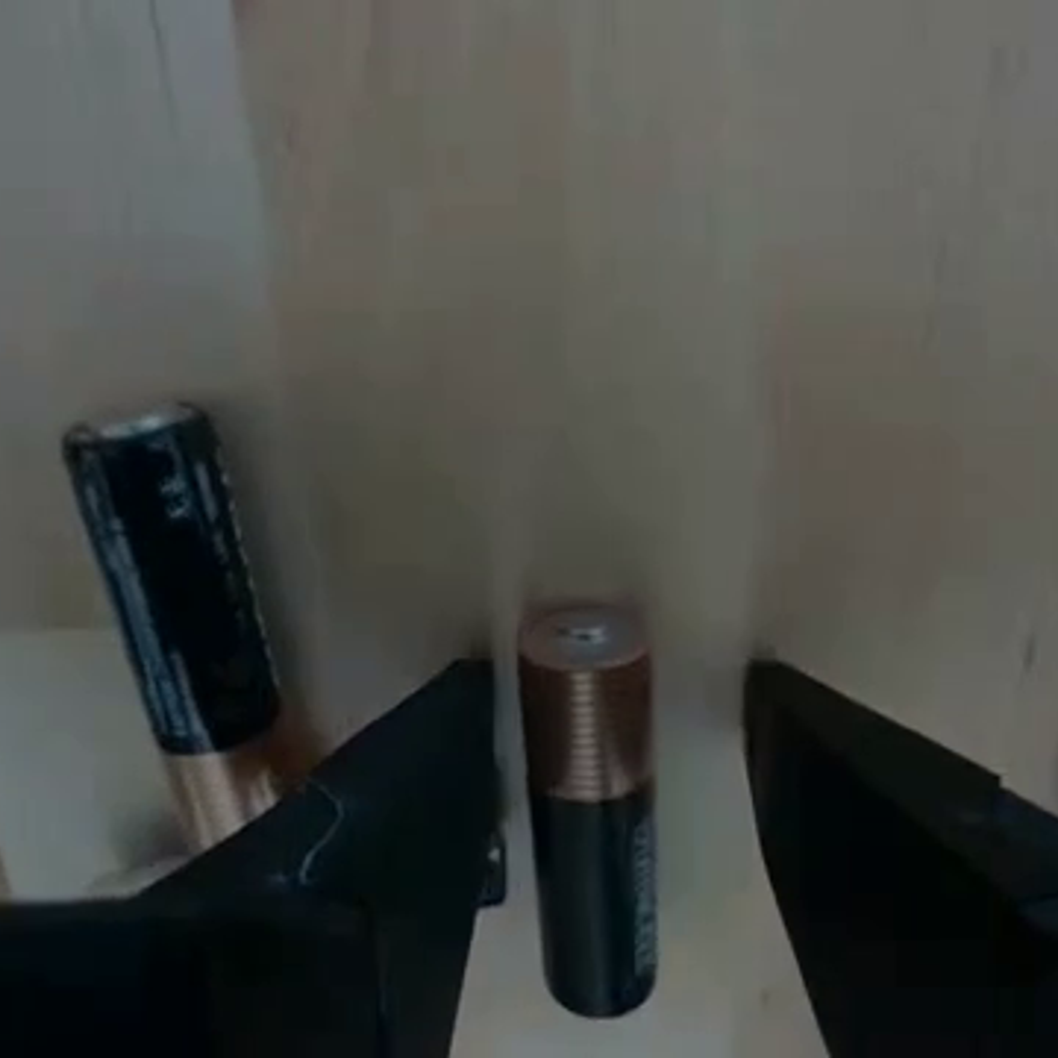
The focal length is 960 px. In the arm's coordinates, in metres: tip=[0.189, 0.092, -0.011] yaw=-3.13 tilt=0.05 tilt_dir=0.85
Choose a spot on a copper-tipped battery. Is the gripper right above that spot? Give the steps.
Copper-tipped battery: at (586, 692)
Where the gripper would land: (617, 697)
Error right in the picture ≈ -0.004 m
Error up in the picture ≈ 0.009 m
Picture right, in the arm's axes = (cos(yaw), sin(yaw)) = (cos(-3.13), sin(-3.13)) = (-1.000, -0.012)
Picture up, in the arm's axes = (-sin(yaw), cos(yaw)) = (0.012, -1.000)
Move = error right × picture right + error up × picture up = -0.004 × (-1.000, -0.012) + 0.009 × (0.012, -1.000) = (0.004, -0.009) m
New position = tip + move = (0.189, 0.092) + (0.004, -0.009) = (0.193, 0.083) m
Length of the move = √(0.004² + (-0.009)²) = 0.010 m
Lined up (within 0.02 m)? 0.010 < 0.02, so yes
